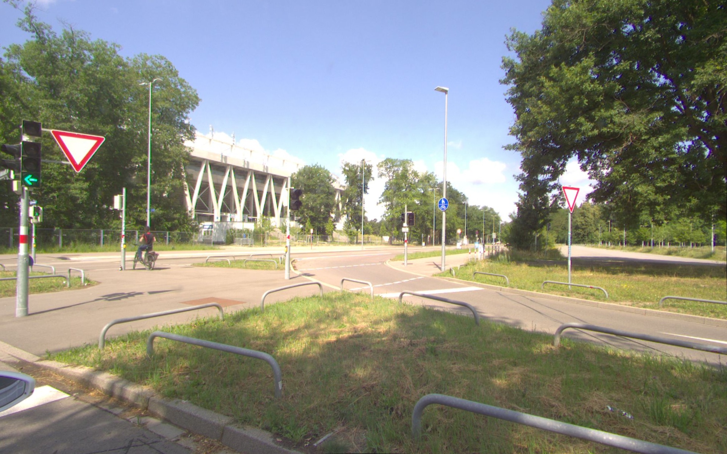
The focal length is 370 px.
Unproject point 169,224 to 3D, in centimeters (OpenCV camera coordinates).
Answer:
(-2398, -118, 4592)

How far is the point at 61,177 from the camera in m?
37.6

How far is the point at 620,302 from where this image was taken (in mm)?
9316

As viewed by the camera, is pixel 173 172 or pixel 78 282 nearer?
pixel 78 282

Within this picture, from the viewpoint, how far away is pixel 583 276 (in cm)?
1581

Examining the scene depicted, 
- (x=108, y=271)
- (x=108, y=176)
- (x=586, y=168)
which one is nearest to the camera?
(x=108, y=271)

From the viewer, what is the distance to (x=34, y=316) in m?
6.80

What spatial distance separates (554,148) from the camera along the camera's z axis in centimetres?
1824

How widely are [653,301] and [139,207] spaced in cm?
4728

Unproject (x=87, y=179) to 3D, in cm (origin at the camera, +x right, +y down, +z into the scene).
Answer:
(-3283, -625, 4414)

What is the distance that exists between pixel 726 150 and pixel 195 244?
160 feet

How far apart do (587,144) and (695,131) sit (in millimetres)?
3970

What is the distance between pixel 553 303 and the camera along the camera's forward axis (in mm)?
9551

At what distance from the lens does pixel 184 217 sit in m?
47.6

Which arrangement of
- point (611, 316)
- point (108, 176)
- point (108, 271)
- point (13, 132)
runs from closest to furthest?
point (611, 316)
point (108, 271)
point (13, 132)
point (108, 176)

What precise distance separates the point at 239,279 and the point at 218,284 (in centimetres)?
144

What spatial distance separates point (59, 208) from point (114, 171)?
24.3 feet

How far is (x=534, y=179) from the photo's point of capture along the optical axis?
21.0m

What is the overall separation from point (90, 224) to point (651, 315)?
153ft

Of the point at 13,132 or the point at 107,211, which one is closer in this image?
the point at 13,132

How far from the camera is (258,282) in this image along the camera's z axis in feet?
39.7

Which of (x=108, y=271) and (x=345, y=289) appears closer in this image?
(x=345, y=289)

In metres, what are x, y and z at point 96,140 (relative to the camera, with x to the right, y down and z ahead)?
(-5.36, -1.79, 7.44)
